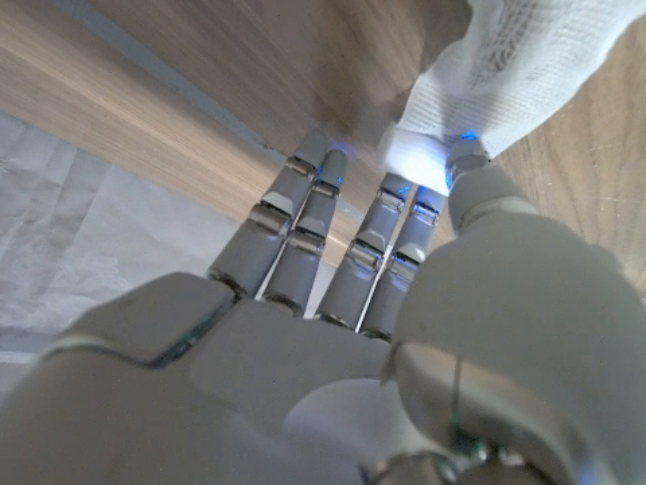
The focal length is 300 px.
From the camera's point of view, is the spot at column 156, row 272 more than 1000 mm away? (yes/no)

No.

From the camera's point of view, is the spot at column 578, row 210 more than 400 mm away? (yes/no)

No.

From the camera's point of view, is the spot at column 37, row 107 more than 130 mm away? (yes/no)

Yes.

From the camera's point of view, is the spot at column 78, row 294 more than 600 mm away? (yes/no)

No.

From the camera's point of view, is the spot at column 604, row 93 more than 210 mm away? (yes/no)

No.

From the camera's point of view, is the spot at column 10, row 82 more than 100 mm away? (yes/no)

Yes.

